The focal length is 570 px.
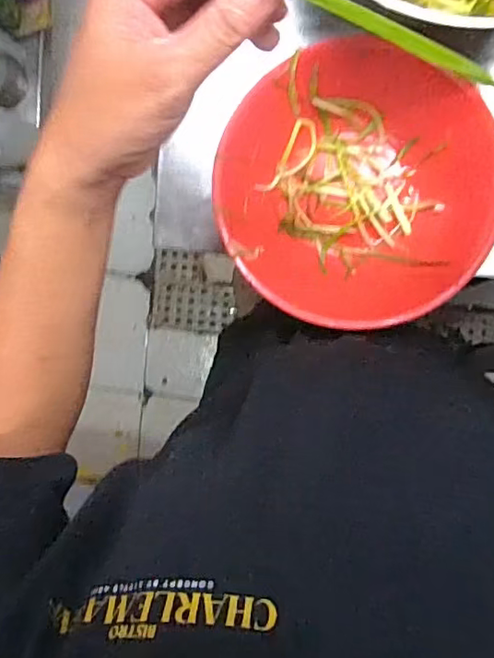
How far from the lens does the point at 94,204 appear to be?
28.8 centimetres

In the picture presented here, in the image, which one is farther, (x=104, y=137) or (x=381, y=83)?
(x=381, y=83)

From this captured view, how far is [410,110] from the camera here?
1.513 ft

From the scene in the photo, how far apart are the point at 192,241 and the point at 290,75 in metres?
0.181

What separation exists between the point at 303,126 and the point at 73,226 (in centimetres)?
26.5

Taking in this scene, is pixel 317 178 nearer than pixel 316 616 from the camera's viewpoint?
No

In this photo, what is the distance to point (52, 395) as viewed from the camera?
0.348 m

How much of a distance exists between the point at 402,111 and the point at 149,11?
0.292 meters

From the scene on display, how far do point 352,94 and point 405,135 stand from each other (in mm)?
58

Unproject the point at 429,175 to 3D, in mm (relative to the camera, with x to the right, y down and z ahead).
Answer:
(155, -131, 480)

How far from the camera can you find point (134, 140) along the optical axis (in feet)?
0.828

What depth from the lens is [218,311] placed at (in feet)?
4.780

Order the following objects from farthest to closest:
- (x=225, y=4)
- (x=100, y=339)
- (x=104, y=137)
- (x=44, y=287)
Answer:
(x=100, y=339) → (x=44, y=287) → (x=104, y=137) → (x=225, y=4)

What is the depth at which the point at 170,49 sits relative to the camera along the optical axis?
0.763 ft

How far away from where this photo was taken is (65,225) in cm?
28.5

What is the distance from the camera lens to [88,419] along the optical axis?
1466 mm

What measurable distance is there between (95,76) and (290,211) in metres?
0.277

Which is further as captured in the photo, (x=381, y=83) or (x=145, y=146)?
(x=381, y=83)

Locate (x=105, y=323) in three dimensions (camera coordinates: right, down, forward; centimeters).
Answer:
(-36.9, -1.6, 145.9)

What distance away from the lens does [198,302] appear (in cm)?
145.8

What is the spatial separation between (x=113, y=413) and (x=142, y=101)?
1.323m

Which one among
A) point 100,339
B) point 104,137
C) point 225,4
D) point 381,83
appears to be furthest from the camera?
point 100,339

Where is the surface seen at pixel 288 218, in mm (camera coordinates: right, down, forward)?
(36, -99, 499)
